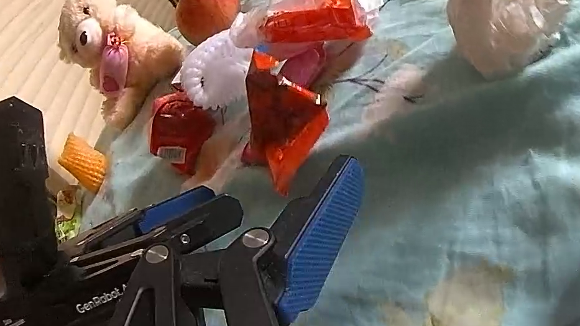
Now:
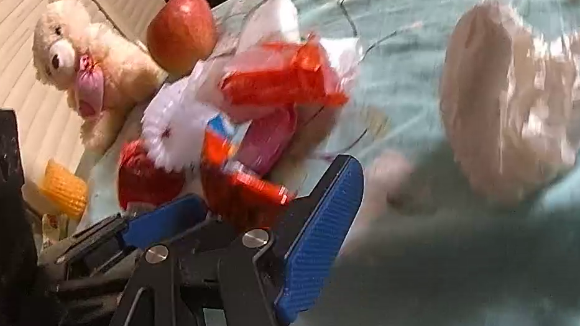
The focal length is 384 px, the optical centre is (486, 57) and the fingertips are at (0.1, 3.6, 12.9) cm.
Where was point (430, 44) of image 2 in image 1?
out of view
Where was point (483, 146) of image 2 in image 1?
[480, 27]
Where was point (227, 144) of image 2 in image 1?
[272, 61]
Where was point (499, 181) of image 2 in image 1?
[492, 54]
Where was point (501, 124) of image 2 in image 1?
[492, 14]
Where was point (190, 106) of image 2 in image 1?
[229, 52]
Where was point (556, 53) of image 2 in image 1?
out of view
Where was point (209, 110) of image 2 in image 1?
[245, 57]
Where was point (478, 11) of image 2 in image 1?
out of view
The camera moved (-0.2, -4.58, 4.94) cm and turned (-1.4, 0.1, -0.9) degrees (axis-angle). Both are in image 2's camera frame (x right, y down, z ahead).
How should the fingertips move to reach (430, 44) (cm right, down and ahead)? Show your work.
In image 1: out of view, so can't triangulate
Estimated depth ≈ 21.8 cm
Right of the camera = (x - centre x) * depth / focal length = (430 - 486) * 21.8 / 384 = -3.2 cm
Down from the camera = (y - centre y) * depth / focal length = (44 - 57) * 21.8 / 384 = -0.7 cm
From the fingertips = (right, down, depth) - fingertips = (-3.2, -0.7, 21.8) - (0.1, 3.6, 12.9) = (-3.3, -4.3, 8.9) cm
Would closing now pinch that exact spot? no
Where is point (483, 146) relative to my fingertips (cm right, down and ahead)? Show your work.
In image 1: (480, 27)
Lens distortion: small
Corrected for the turn = (480, 27) rotated by (1.4, -0.1, 0.9) degrees = (480, 17)
Disparity in y = 17 - 146 = -129 px
Pixels from centre = 17 - 57 = -40 px
Depth = (focal length * move down - pixels from centre * move ahead) / disparity = (384 * (-4.58) - (-40) * 4.94) / (-129) = (-1758.72 - (-197.6)) / (-129) = -1561.12 / (-129) = 12.1 cm
Right of the camera = (x - centre x) * depth / focal length = (483 - 486) * 12.1 / 384 = -0.1 cm
Down from the camera = (y - centre y) * depth / focal length = (146 - 57) * 12.1 / 384 = 2.8 cm
From the fingertips = (right, down, depth) - fingertips = (-0.1, 2.8, 12.1) - (0.1, 3.6, 12.9) = (-0.2, -0.8, -0.8) cm
Would closing now pinch that exact spot? yes
